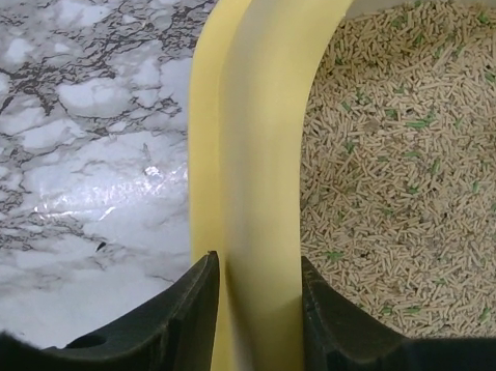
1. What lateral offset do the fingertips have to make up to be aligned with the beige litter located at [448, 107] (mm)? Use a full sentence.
Measured left/right from the fingertips, the beige litter located at [448, 107] sits 106 millimeters to the right.
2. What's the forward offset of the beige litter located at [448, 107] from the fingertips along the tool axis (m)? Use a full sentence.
The beige litter located at [448, 107] lies ahead of the gripper tips, along the gripper axis, by 0.112 meters.
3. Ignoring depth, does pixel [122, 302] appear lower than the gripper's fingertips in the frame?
Yes.
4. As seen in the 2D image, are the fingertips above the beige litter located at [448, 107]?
No.
